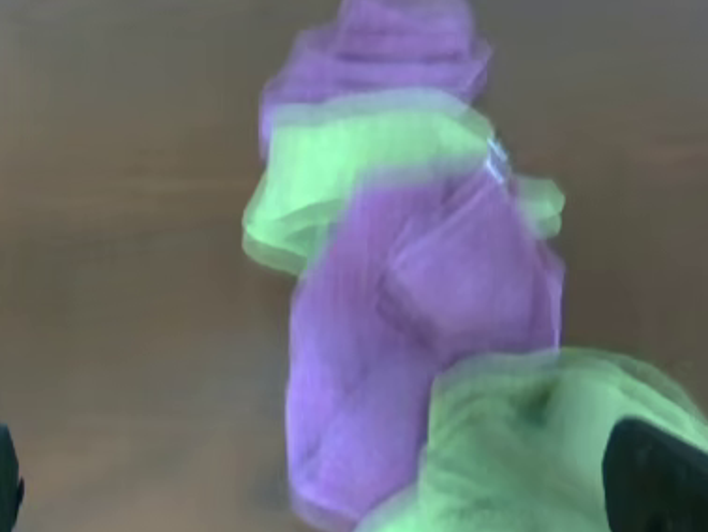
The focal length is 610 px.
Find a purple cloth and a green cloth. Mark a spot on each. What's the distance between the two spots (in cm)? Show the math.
Purple cloth: at (429, 287), depth ~ 34.0 cm
Green cloth: at (497, 521), depth ~ 29.6 cm
Difference in the image plane ~ 11.5 cm
Depth difference = 34.0 - 29.6 = 4.4 cm
Distance = sqrt(difference in the image plane**2 + depth difference**2) = sqrt(11.5**2 + 4.4**2) = 12.3 cm
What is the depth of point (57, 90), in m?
0.55
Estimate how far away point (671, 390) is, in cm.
37.7
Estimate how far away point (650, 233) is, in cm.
44.4
